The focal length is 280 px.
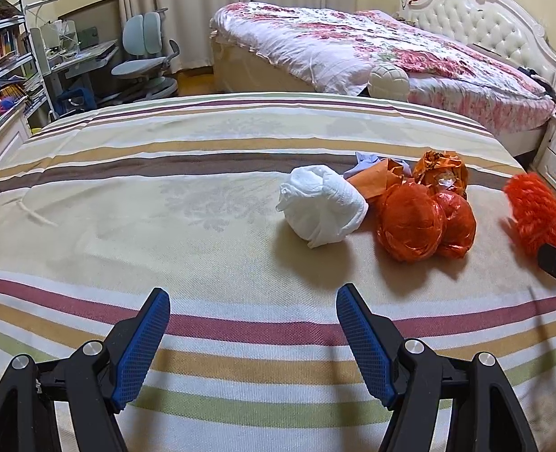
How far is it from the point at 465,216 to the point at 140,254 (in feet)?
0.682

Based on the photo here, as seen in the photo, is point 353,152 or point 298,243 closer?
point 298,243

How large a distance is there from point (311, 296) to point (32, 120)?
191.9 centimetres

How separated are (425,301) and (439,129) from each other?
25.9 cm

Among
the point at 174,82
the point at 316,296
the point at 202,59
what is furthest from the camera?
the point at 202,59

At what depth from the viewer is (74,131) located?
0.974 ft

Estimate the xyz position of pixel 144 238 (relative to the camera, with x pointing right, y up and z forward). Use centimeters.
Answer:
(-8.7, -0.9, 16.8)

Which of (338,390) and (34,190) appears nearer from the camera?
(338,390)

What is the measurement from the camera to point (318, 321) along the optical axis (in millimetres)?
134

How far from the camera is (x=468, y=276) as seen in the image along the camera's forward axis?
0.490ft

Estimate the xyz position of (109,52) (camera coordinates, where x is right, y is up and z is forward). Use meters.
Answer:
(-1.264, 1.346, 1.520)

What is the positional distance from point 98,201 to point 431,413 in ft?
0.802

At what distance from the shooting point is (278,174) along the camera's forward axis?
0.706 ft

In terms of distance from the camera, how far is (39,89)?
104.3cm

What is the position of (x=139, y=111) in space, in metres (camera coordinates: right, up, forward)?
(-0.187, 0.157, 0.321)

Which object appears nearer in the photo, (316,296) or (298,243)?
(316,296)

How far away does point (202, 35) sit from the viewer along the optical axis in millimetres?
2102

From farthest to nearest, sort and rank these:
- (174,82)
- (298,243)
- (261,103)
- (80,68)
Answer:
(174,82)
(80,68)
(261,103)
(298,243)

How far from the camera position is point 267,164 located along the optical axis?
22.5 cm

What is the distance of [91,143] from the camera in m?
0.264

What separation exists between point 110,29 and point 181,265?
2818 millimetres

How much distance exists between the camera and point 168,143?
25.3 centimetres

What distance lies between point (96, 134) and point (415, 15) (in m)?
3.013
